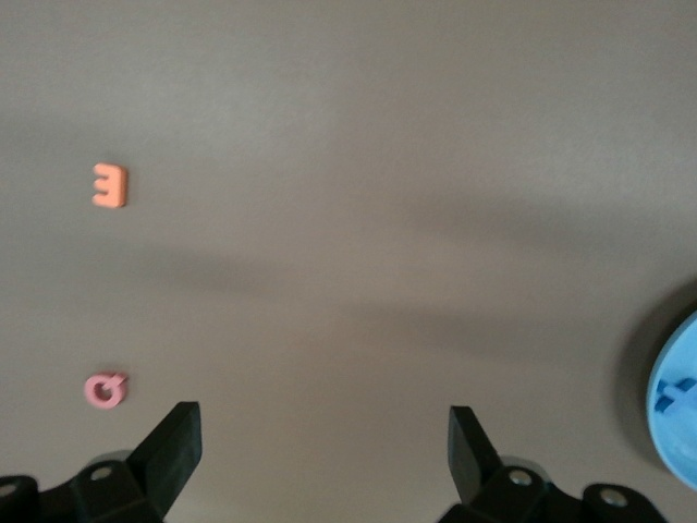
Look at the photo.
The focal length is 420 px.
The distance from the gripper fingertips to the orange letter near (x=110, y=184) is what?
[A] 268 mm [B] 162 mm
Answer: A
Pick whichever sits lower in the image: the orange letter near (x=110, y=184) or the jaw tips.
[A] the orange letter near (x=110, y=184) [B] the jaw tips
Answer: B
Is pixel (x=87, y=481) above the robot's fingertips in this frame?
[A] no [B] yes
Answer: A
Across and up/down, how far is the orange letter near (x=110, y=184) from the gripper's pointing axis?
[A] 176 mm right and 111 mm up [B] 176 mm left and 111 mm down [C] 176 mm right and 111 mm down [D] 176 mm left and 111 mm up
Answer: D
